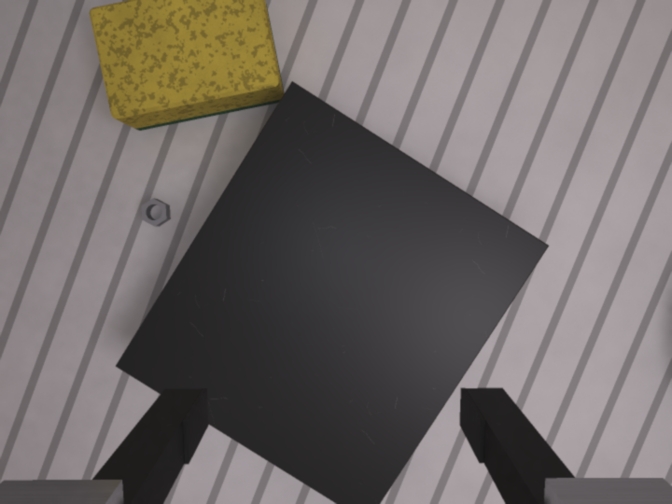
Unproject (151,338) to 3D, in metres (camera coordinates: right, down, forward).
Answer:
(-0.109, 0.051, 0.299)

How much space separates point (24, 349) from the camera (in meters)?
0.345

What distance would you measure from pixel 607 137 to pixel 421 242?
0.504ft

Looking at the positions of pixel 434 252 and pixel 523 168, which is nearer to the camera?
pixel 434 252

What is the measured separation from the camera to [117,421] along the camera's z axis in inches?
13.65

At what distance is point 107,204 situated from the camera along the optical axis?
0.340 m

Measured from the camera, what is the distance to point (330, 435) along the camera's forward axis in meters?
0.301

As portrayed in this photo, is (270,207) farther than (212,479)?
No

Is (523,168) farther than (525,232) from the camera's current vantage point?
Yes

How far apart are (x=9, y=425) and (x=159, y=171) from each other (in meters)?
0.202

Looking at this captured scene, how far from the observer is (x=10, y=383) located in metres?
0.346

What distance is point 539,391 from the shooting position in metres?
0.344

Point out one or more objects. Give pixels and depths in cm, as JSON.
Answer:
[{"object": "box", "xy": [332, 301], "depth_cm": 29.7}, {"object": "nut", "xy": [147, 212], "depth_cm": 33.5}, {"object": "sponge", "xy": [185, 59], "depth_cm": 29.7}]

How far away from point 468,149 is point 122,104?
218mm

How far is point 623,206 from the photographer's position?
1.110 ft

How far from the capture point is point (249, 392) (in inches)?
11.80

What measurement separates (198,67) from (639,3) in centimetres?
28.7

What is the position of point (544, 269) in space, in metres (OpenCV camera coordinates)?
(0.140, 0.012, 0.340)
